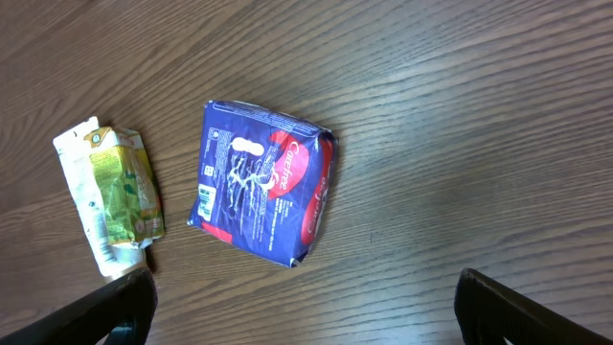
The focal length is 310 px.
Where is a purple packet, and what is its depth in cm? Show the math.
Position in the image: (266, 149)
Opposite edges: (238, 247), (276, 113)
Span in the image = √((276 − 238)² + (247 − 113)²) = 139 px
Actual span ≈ 12.6 cm
Distance from the camera = focal length × actual span ÷ span in the image = 310 × 12.6 ÷ 139 = 28.1 cm
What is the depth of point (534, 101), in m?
0.246
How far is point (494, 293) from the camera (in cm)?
7.5
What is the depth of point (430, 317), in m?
0.292
